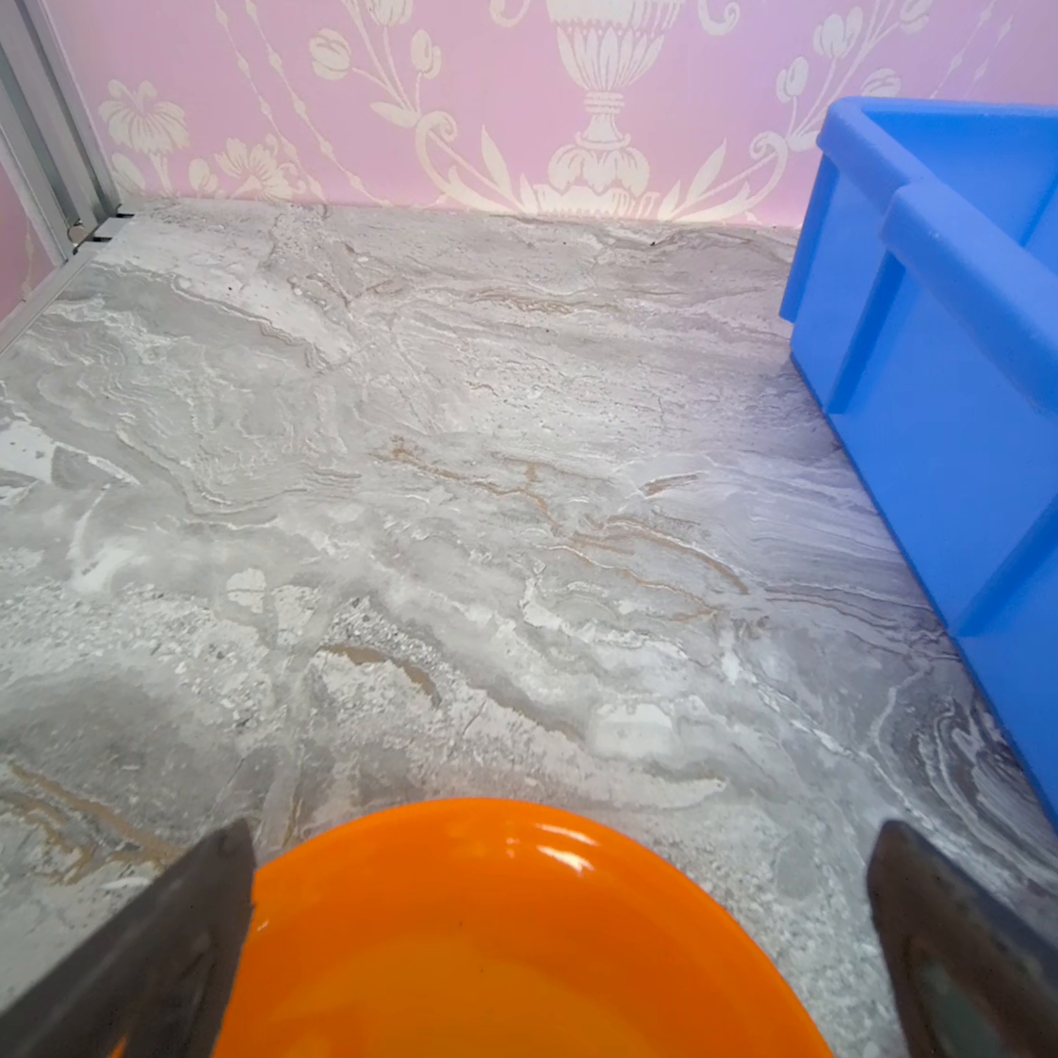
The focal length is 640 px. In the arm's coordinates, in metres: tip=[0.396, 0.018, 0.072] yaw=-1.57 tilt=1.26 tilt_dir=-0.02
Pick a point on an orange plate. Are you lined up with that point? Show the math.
Orange plate: pixel (494, 949)
Where the gripper would land if lowered vertically: (542, 943)
Offset right in the picture ≈ -0.010 m
Offset up in the picture ≈ -0.001 m
Picture right, in the arm's axes = (cos(yaw), sin(yaw)) = (cos(-1.57), sin(-1.57)) = (0.001, -1.000)
Picture up, in the arm's axes = (-sin(yaw), cos(yaw)) = (1.000, 0.001)
Move = offset right × picture right + offset up × picture up = -0.010 × (0.001, -1.000) + (-0.001) × (1.000, 0.001) = (-0.001, 0.010) m
Goal = tip + move = (0.396, 0.018) + (-0.001, 0.010) = (0.395, 0.028) m
Distance to move = √((-0.001)² + 0.010²) = 0.010 m
Lined up (within 0.02 m)? 0.010 < 0.02, so yes
